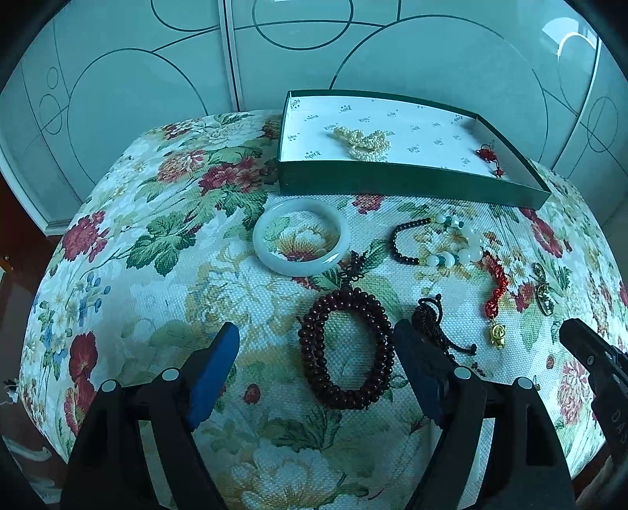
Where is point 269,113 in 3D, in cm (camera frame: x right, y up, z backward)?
(-7.2, 23.0, -31.4)

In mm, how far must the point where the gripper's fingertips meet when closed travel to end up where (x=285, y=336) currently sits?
22

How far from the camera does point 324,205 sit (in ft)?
0.596

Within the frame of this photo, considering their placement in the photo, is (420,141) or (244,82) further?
(244,82)

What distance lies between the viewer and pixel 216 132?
0.286m

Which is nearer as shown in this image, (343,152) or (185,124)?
(343,152)

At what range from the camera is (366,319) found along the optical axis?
140 mm

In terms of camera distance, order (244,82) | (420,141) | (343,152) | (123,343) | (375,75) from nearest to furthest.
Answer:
(123,343) < (343,152) < (420,141) < (375,75) < (244,82)

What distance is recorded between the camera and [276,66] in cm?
28.9

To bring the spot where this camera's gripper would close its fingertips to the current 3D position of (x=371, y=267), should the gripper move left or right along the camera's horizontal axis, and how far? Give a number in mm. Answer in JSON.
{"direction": "right", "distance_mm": 39}

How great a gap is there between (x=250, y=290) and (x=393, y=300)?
0.094 m

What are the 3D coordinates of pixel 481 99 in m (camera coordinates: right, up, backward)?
(0.294, 0.292, -0.278)

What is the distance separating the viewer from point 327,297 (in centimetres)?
14.3

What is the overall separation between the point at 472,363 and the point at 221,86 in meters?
0.500

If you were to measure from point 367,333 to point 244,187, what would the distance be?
0.542 feet

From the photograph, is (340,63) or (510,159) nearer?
(510,159)

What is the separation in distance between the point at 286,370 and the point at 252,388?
2.3cm

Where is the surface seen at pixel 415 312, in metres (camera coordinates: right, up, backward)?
(0.062, -0.031, -0.139)

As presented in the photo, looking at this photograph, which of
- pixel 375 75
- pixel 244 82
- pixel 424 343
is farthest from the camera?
pixel 244 82

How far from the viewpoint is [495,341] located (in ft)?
0.417

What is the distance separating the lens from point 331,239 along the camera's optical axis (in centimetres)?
17.6

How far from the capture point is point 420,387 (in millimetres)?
77

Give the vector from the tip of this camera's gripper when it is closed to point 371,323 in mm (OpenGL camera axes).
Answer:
(33, -2, -6)

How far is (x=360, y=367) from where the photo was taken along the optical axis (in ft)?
0.417

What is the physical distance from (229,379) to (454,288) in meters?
0.163

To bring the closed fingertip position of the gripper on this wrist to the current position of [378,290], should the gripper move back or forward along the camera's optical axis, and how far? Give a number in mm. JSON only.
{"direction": "forward", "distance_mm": 24}

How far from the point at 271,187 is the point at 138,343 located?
172mm
